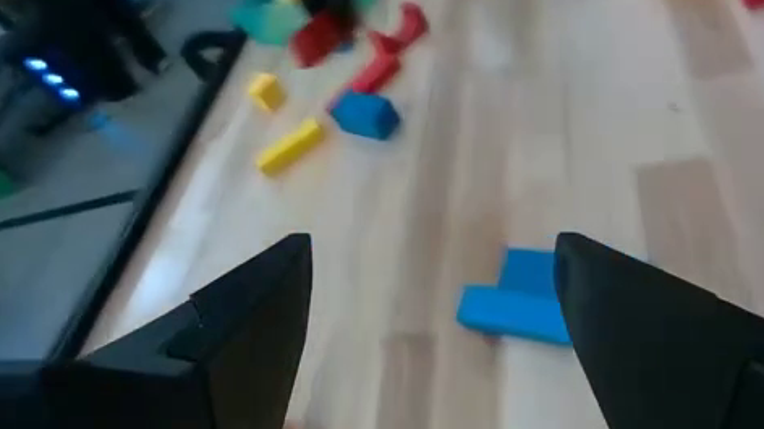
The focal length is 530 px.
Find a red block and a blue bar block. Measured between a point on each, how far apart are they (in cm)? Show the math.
Red block: pixel (316, 39), depth ≈ 35.7 cm
Blue bar block: pixel (528, 264), depth ≈ 33.1 cm
Offset across the image ≈ 20.2 cm
Depth offset = 35.7 - 33.1 = 2.6 cm
Distance = √(offset across the image² + depth offset²) = √(20.2² + 2.6²) = 20.4 cm
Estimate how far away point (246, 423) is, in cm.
7.2
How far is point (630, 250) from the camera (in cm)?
32.4
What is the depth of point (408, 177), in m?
0.45
